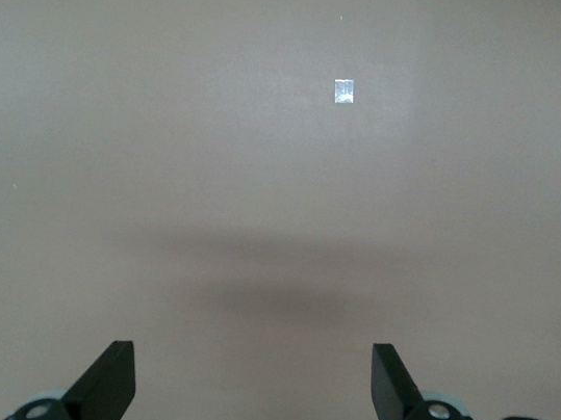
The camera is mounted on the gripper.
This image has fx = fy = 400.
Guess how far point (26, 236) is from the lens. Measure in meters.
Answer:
0.569 meters, roughly.
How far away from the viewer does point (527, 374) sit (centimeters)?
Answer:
I'd estimate 55.7 centimeters.
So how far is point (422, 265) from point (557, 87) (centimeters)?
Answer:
Straight line: 28.4 centimeters.
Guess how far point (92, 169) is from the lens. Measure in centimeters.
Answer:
Approximately 55.1 centimeters.
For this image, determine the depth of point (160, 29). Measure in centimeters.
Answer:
Point (160, 29) sits about 52.0 centimeters away.
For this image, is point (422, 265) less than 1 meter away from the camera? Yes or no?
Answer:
yes
